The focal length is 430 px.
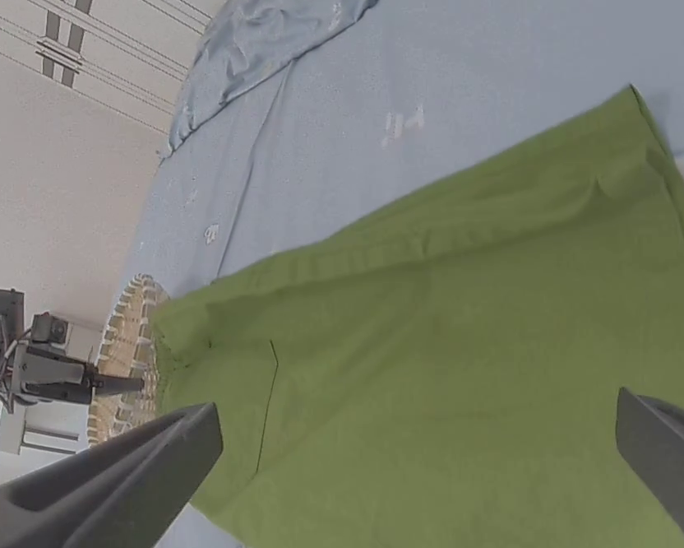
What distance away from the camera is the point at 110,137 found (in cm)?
250.2

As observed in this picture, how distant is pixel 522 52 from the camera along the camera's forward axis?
0.822 ft

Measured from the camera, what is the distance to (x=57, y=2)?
4.471ft

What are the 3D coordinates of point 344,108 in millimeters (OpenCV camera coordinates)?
(-1, -174, 430)

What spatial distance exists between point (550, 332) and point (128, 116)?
2.699 m

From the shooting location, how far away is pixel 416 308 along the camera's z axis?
0.252 meters

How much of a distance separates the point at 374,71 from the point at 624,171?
310mm

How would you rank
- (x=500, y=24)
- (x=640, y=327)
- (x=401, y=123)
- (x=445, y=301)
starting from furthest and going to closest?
(x=401, y=123) → (x=500, y=24) → (x=445, y=301) → (x=640, y=327)

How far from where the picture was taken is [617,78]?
0.617 feet

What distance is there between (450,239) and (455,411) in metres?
0.092

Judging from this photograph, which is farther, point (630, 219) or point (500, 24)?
point (500, 24)

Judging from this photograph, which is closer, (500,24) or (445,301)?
(445,301)

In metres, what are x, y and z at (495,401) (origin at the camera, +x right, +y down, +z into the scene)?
(0.068, 0.060, 0.187)

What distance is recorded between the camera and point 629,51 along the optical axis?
184mm

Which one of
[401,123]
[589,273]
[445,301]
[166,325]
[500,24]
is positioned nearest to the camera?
[589,273]

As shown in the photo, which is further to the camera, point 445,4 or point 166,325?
point 166,325

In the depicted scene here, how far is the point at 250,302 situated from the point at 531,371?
0.756ft

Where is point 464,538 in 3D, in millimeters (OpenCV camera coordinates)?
(48, 115, 166)

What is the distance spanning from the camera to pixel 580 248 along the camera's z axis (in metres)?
0.178

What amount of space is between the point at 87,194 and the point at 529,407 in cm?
323.0

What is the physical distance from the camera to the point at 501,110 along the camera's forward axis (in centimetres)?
25.5

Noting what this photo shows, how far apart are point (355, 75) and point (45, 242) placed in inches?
128.28

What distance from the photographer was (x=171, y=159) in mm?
1205
